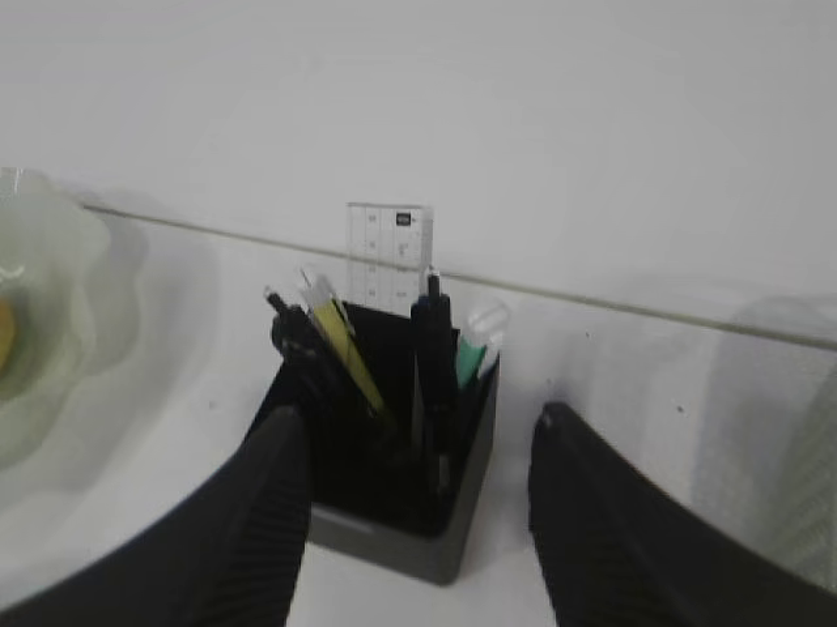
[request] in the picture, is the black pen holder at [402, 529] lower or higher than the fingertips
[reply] lower
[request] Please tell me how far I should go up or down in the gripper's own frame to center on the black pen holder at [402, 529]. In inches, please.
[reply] 3.1 down
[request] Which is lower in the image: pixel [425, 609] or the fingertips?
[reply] pixel [425, 609]
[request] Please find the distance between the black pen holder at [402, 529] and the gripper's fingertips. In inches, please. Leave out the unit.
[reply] 3.7
